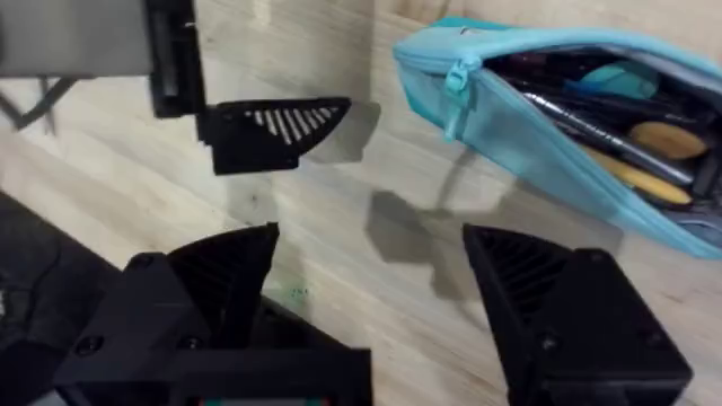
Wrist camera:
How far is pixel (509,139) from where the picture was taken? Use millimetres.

243 millimetres

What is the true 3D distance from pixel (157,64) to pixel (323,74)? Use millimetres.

169 millimetres

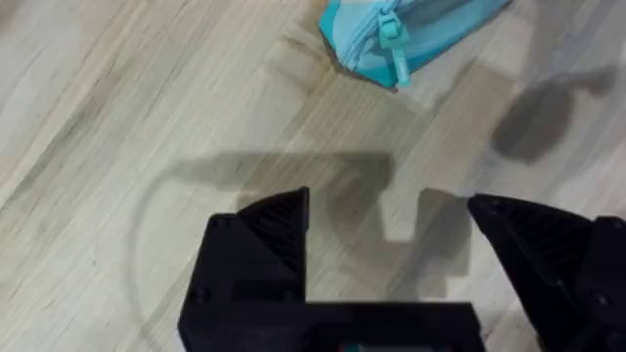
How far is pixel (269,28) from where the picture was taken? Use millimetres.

280 millimetres

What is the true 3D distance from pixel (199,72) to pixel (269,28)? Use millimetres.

65 millimetres

